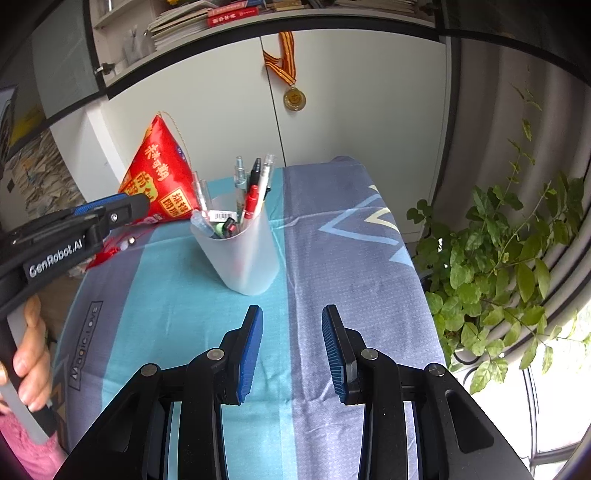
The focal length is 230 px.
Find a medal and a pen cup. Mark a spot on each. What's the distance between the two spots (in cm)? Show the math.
Medal: at (294, 99), depth ≈ 49.0 cm
Pen cup: at (245, 260), depth ≈ 21.4 cm
Gap across the image ≈ 40.5 cm
Depth gap = 49.0 − 21.4 = 27.6 cm
Total distance = √(gap across the image² + depth gap²) = √(40.5² + 27.6²) = 49.0 cm
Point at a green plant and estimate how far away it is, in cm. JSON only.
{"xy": [489, 264], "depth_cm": 33.7}
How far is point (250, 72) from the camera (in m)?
0.438
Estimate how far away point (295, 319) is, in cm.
22.9
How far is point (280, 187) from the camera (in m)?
0.401
